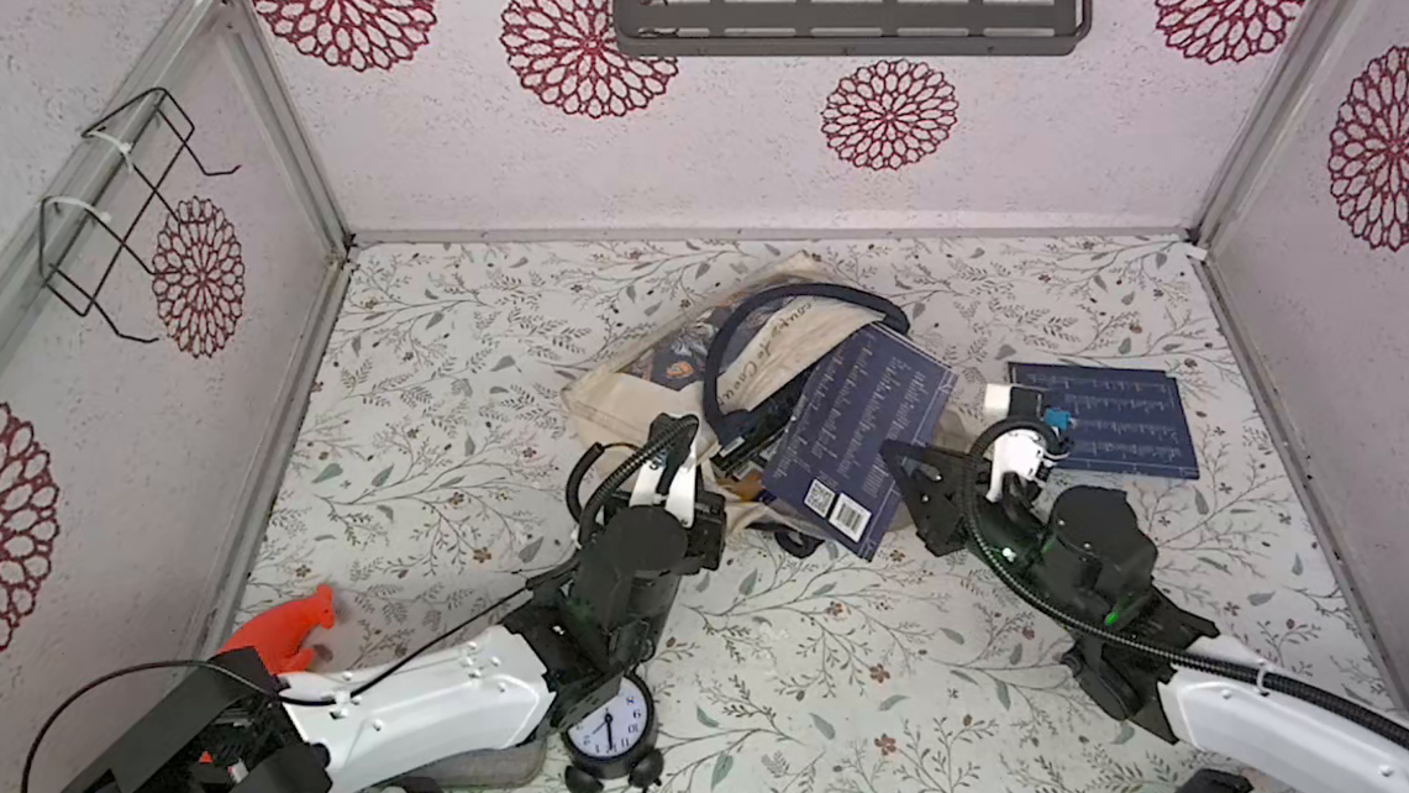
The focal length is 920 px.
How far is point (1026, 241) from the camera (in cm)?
123.9
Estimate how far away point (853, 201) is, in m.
1.253
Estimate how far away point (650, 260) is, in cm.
121.6
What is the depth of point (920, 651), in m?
0.884
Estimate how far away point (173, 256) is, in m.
0.927
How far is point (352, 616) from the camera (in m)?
0.908
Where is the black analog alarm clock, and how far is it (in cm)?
(609, 754), 80.1 cm
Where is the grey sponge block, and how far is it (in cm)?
(495, 770), 78.3 cm
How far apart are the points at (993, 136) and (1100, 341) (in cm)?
28.9
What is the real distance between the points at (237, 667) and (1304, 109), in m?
1.192
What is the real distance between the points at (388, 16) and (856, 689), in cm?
86.6
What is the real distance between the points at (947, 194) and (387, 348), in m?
0.745
